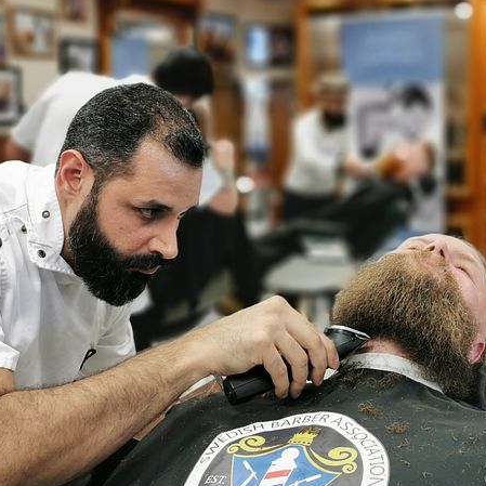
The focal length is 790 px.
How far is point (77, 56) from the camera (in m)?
5.75
